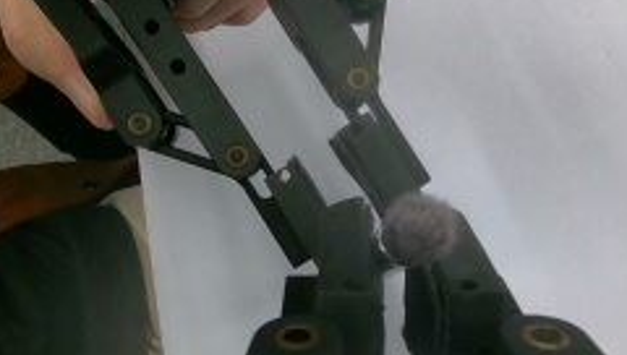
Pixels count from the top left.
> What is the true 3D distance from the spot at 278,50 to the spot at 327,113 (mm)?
48 mm
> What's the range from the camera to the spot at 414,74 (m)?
0.26 m
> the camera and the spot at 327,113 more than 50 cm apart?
no
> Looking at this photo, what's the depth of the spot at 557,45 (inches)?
10 in
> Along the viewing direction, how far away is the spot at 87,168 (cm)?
50 cm
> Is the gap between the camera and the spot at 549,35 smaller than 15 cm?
no
